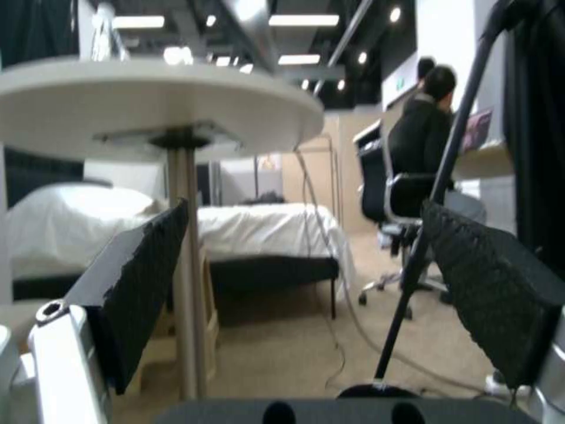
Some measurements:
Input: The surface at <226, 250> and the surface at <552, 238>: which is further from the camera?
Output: surface at <226, 250>
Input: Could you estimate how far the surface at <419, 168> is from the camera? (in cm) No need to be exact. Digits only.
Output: 156
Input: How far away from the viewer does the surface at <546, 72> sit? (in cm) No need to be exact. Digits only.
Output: 50
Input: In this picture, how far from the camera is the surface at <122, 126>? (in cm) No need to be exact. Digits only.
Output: 53
